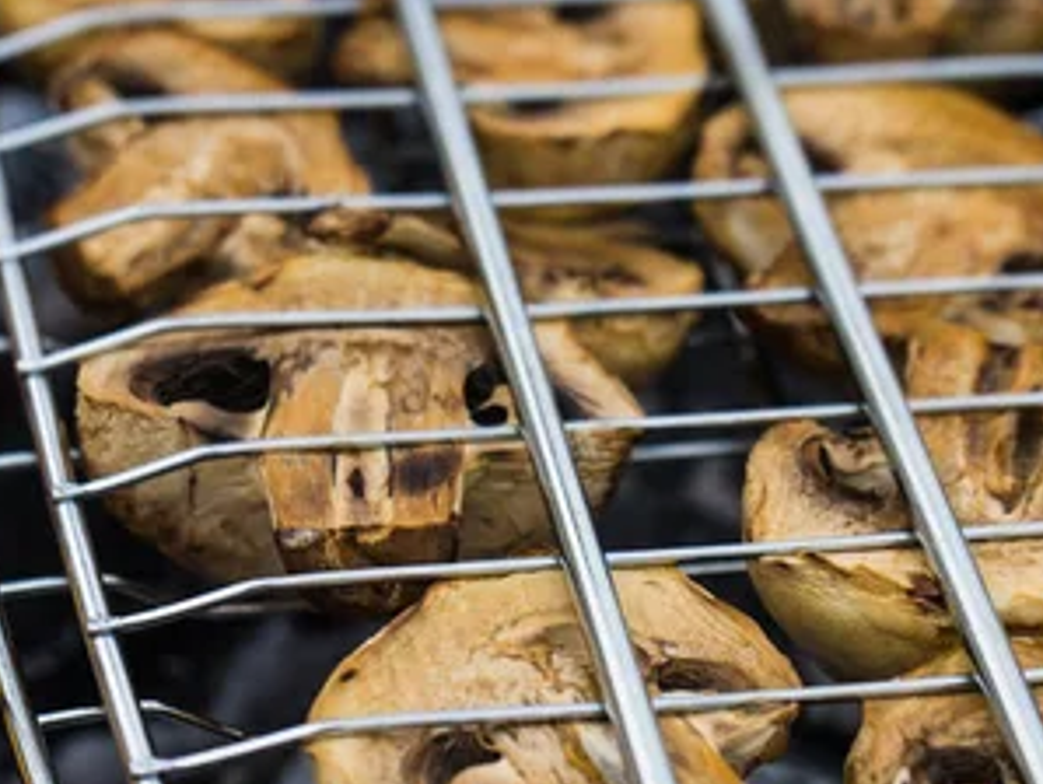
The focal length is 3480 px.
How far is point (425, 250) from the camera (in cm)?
35.7
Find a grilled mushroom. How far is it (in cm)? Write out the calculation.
Position in the image: (316, 407)
Endpoints: (78, 428), (631, 435)
Apparent size = √((631 − 78)² + (435 − 428)²) = 553 px
True size ≈ 5.3 cm
Distance from the camera = focal length × true size ÷ apparent size = 3480 × 5.3 ÷ 553 = 33.4 cm
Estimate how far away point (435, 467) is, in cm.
32.8
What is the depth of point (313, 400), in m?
0.33
